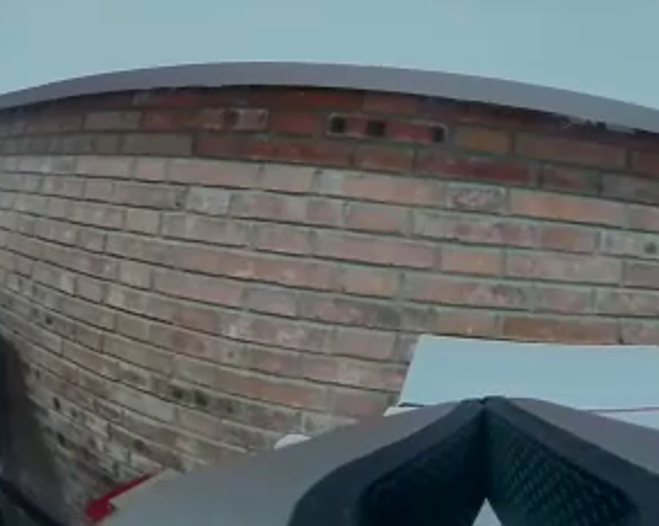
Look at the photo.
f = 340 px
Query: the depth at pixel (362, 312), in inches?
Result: 26.0 in.
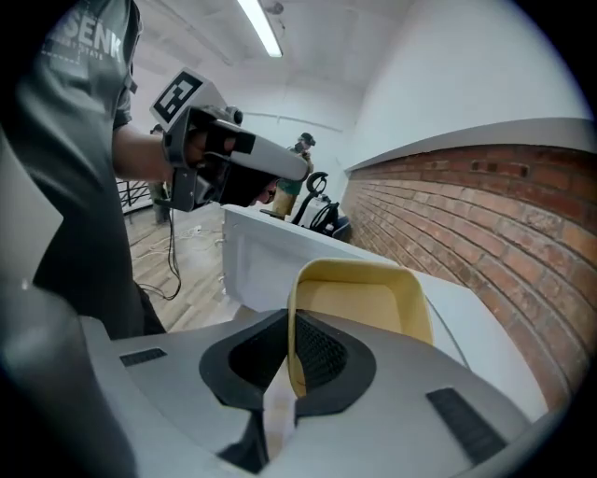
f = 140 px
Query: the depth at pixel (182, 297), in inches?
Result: 35.7 in.
